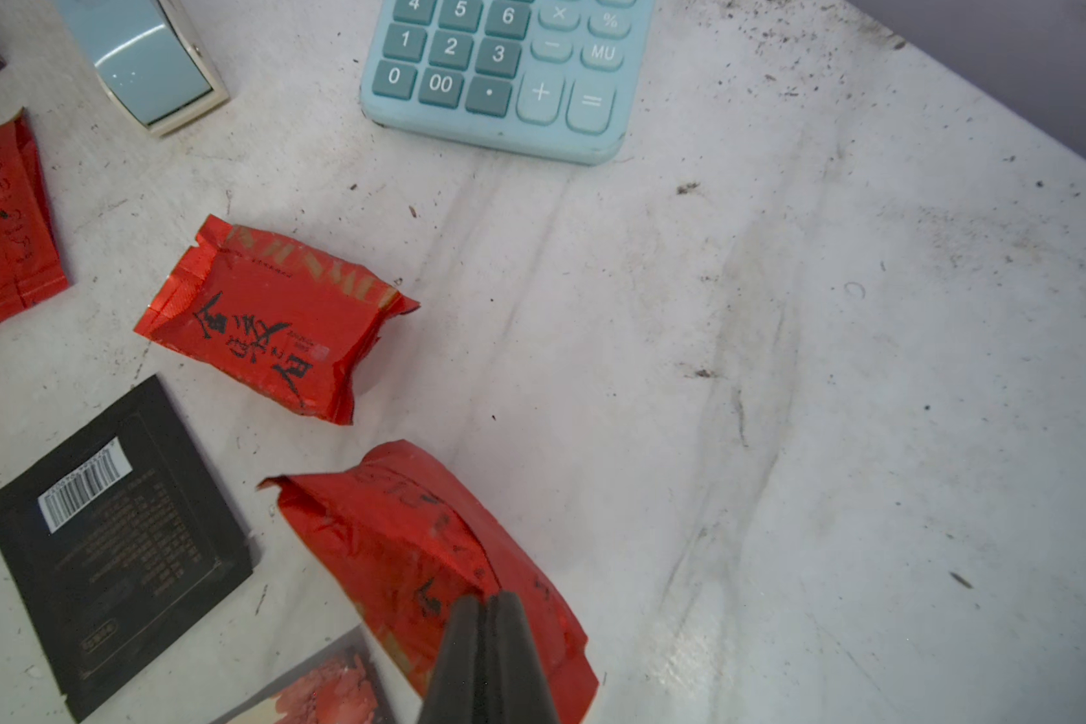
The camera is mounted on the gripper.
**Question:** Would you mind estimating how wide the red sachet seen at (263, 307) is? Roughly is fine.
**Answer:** The breadth of the red sachet seen at (263, 307) is about 6 centimetres.

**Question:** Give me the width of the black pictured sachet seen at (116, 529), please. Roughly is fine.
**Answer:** Width-wise, the black pictured sachet seen at (116, 529) comes in at 8 centimetres.

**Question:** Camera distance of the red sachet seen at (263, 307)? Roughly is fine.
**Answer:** Measured from the camera, the red sachet seen at (263, 307) is 16 centimetres away.

